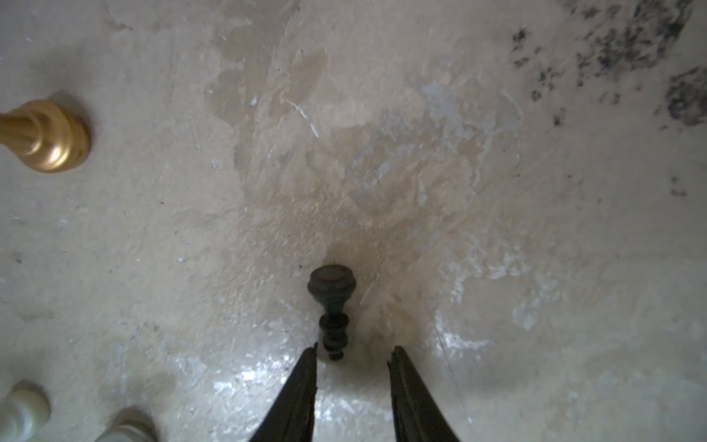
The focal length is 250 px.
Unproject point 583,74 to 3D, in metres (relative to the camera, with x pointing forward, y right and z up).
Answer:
(0.090, 0.084, 0.050)

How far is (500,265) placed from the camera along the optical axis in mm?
96

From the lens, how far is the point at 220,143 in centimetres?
9.8

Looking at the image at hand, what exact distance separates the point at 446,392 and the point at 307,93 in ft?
0.406

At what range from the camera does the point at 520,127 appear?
92mm

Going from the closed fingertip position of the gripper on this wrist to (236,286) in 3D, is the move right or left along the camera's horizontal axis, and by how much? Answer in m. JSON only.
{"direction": "left", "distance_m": 0.048}

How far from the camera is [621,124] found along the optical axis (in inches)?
3.56

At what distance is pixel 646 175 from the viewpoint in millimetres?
91

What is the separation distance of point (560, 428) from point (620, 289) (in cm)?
5.7

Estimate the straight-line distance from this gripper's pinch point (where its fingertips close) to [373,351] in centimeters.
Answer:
1.0

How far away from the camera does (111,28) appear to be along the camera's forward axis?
0.097 metres

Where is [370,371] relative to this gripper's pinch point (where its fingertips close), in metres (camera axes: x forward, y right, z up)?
(0.006, 0.007, -0.007)

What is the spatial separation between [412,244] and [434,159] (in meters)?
0.032

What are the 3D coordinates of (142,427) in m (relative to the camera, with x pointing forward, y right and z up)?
(0.107, -0.091, -0.084)

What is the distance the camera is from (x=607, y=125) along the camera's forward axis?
0.298 ft

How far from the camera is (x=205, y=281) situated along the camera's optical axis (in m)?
0.102

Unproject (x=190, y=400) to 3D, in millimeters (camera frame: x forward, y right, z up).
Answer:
(106, -69, -72)

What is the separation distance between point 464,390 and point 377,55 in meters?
0.127

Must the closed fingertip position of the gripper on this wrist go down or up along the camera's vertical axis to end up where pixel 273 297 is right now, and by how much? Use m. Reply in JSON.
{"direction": "up", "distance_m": 0.021}

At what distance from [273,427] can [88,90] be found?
0.135 metres

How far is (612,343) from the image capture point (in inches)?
3.78

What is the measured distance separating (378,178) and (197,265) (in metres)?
0.081
